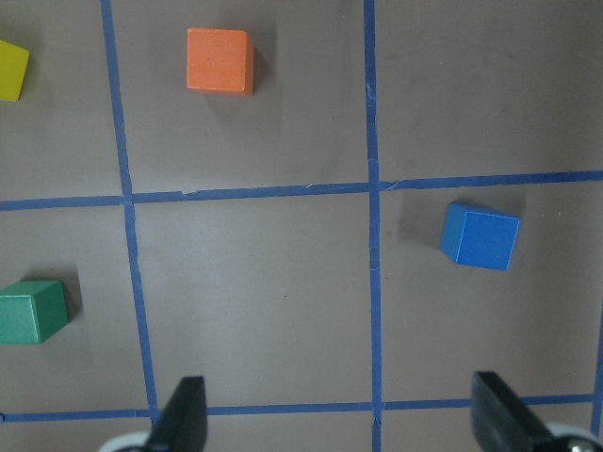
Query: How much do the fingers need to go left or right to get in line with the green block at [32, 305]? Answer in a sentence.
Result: To line the gripper up with the green block at [32, 305], it needs to move 266 millimeters left.
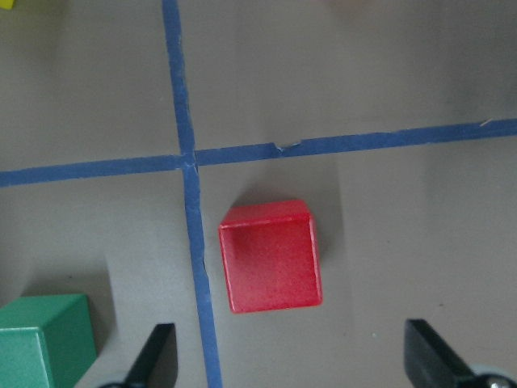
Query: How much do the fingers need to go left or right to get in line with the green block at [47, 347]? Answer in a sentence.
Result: To line the gripper up with the green block at [47, 347], it needs to move 129 millimeters left.
